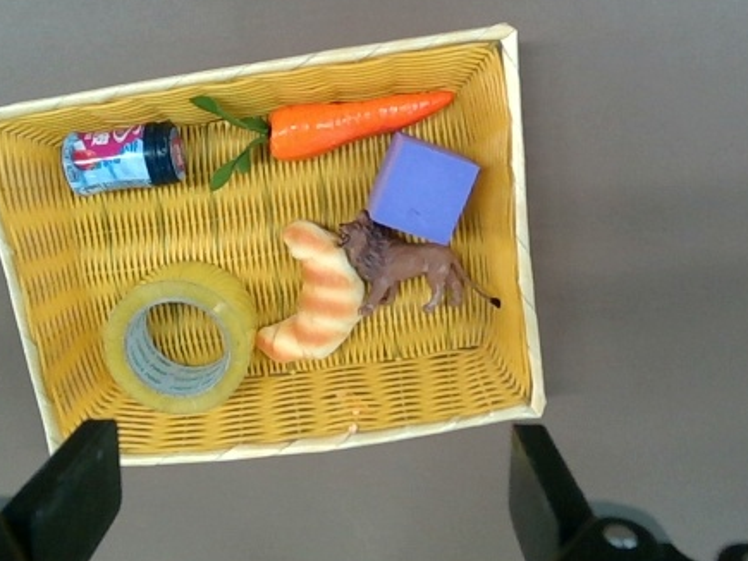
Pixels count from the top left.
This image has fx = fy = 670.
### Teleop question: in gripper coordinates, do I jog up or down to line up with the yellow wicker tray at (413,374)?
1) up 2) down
2) down

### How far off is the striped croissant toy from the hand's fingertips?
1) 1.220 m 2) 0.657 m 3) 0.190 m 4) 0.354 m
4) 0.354 m

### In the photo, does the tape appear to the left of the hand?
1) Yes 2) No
1) Yes

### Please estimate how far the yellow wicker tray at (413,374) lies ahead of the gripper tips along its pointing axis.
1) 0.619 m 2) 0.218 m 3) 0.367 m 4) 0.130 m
3) 0.367 m

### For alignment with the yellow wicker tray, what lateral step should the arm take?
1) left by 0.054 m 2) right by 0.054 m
2) right by 0.054 m

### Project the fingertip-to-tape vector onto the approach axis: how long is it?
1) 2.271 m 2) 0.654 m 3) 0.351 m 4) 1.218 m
3) 0.351 m

